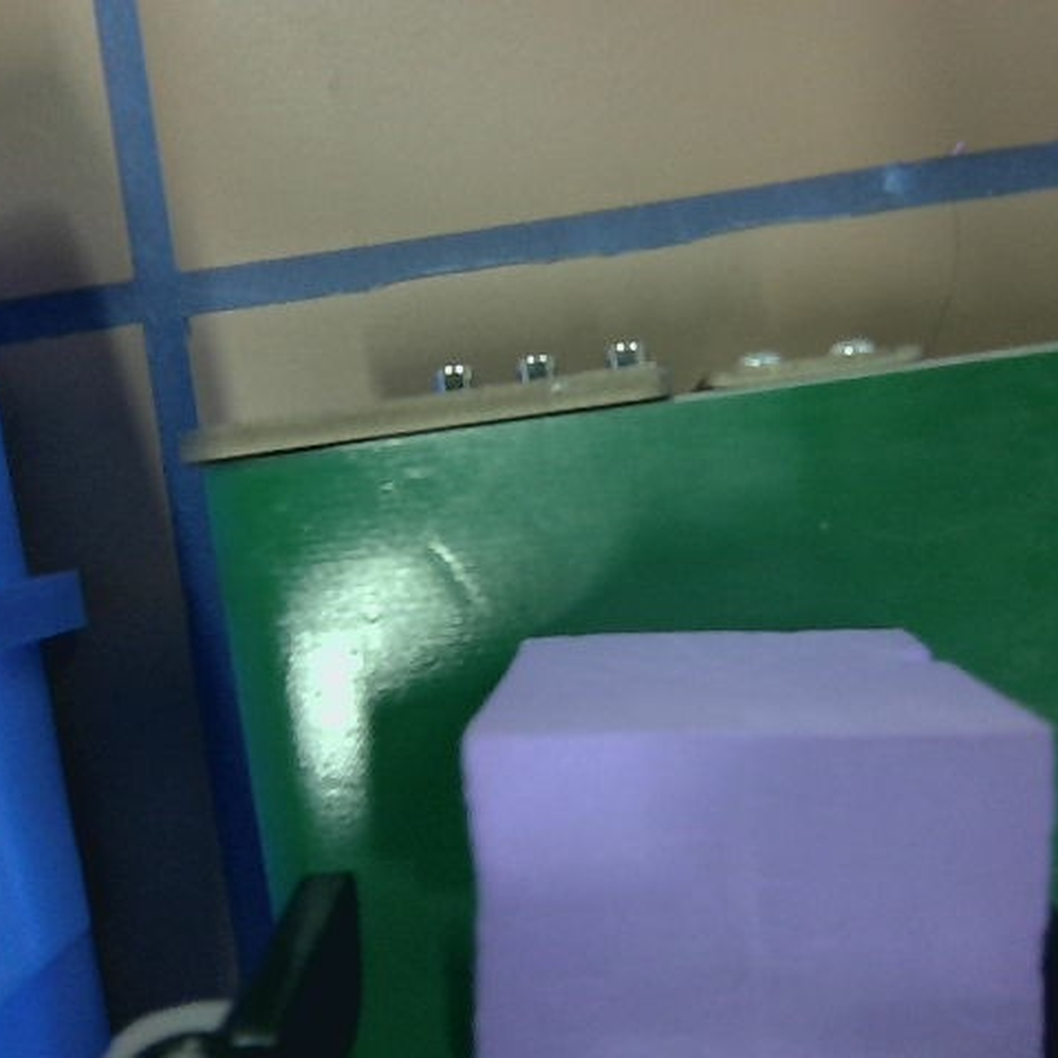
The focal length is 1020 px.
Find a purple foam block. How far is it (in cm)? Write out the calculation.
Location: (757, 847)
Opposite edges: (470, 844), (1052, 844)
Size in pixels = 1052 − 470 = 582 px
Actual size ≈ 6.9 cm
Distance = focal length × actual size ÷ size in pixels = 1020 × 6.9 ÷ 582 = 12.1 cm
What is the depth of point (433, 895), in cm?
17.6
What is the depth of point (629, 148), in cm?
22.8
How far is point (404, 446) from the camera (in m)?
0.17
